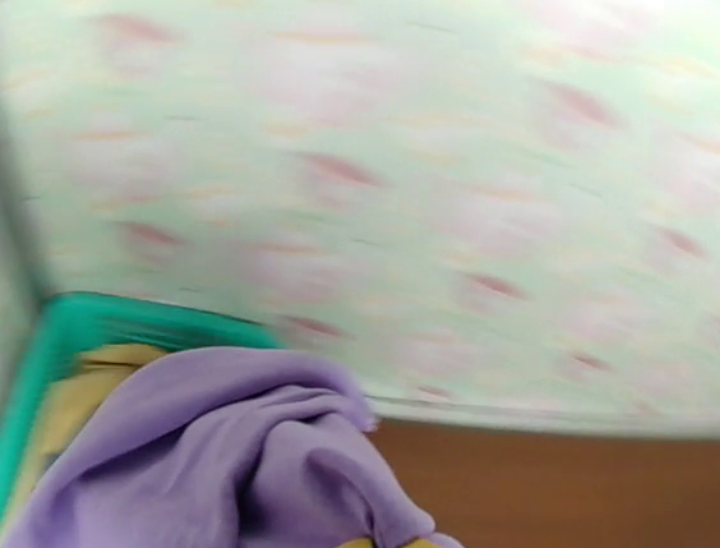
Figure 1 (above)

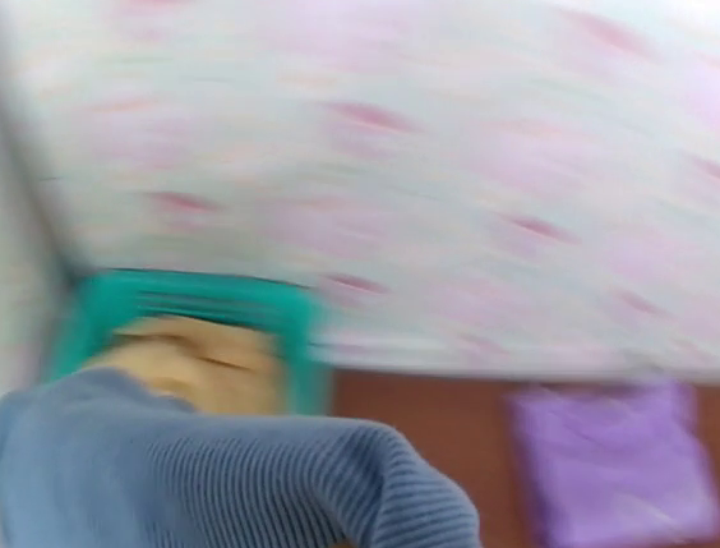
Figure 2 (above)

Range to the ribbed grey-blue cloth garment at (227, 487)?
9.6 cm

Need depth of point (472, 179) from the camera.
41.9 cm

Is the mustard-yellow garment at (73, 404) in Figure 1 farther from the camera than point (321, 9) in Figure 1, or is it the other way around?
The mustard-yellow garment at (73, 404) in Figure 1

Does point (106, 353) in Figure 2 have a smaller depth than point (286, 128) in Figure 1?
No

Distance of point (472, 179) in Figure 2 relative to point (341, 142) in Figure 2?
10.9 cm

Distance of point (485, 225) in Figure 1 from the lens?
43.4 cm

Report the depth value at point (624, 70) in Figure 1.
31.8 cm

